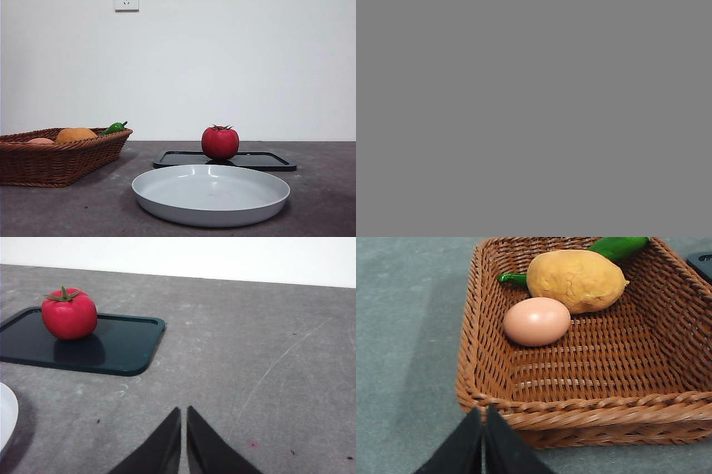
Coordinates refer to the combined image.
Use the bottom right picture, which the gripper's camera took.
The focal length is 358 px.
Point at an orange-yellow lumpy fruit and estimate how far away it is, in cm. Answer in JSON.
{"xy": [576, 281], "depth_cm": 32.6}
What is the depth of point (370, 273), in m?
0.544
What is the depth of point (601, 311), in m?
0.362
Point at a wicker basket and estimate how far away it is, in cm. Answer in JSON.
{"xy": [579, 406], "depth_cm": 19.4}
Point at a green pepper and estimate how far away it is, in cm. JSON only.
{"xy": [619, 241], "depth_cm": 36.9}
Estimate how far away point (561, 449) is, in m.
0.247
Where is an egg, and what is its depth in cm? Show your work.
Position in the image: (537, 320)
Edge pixels: (503, 321), (571, 321)
Apparent span = 571 - 503 = 68 px
Actual span ≈ 6.0 cm
Depth = focal length × actual span / apparent span = 358 × 6.0 / 68 = 31.6 cm
